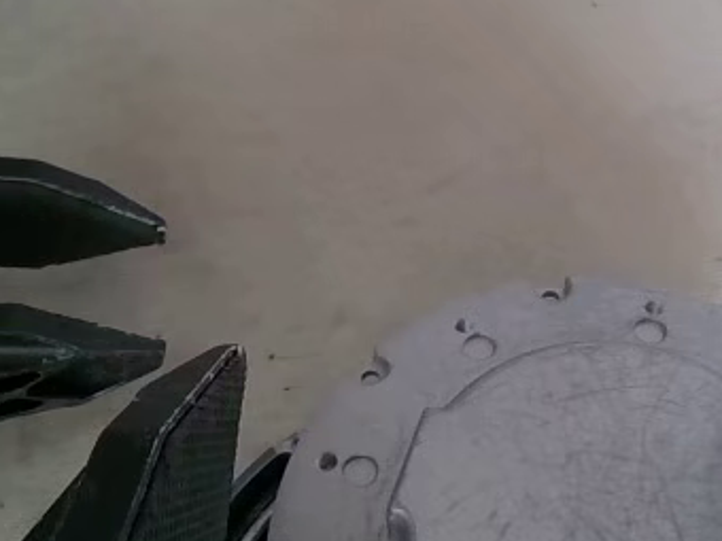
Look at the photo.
Work out how far pixel (x=510, y=276) is from the camera's viewpoint. (Unit: cm) Leave out the unit. 17.4
Work out how far pixel (x=281, y=365) is from the camera's viewpoint. (Unit: cm) Leave out the unit. 17.4
Work out how far pixel (x=525, y=433) is from the camera's viewpoint. (Unit: cm) Leave out the unit. 9.8
Work out how far pixel (x=716, y=242) is from the camera's viewpoint. (Unit: cm) Leave out the unit. 16.5
Work out how far pixel (x=362, y=245) is from the camera's viewpoint. (Unit: cm) Leave out the unit. 18.9
Work out how far pixel (x=553, y=94) is from the camera's viewpoint. (Unit: cm) Leave out the unit. 20.4
Can you measure pixel (x=100, y=363) to pixel (x=362, y=245)? (Unit: cm) Leave out the unit. 6.2
